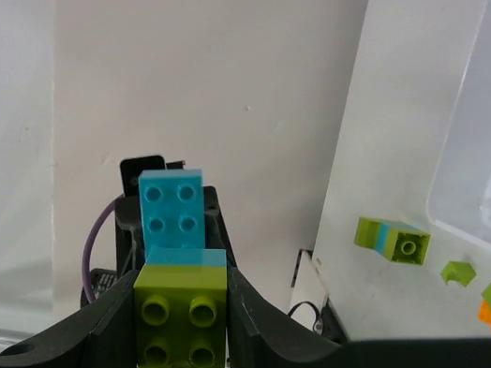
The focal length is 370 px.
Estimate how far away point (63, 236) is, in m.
0.81
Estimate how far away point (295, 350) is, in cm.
6.9
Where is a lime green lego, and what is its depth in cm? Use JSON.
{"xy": [461, 272], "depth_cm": 28.7}
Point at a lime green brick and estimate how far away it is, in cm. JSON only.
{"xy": [367, 231], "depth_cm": 39.3}
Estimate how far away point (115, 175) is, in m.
0.76
